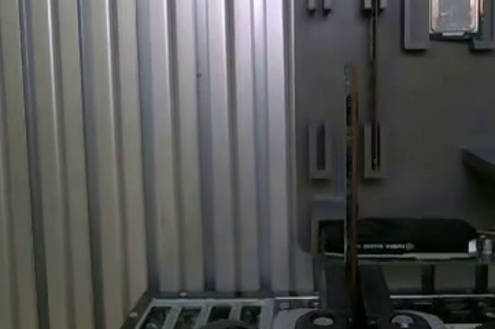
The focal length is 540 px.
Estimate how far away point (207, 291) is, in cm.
38.8
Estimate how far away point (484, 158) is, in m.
0.342
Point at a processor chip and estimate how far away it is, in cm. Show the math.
Position in the image: (455, 3)
Edge pixels: (429, 10), (480, 10)
Size in pixels = 480 - 429 = 51 px
True size ≈ 3.3 cm
Distance from the camera = focal length · true size / size in pixels = 540 · 3.3 / 51 = 34.9 cm
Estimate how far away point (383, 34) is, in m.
0.368
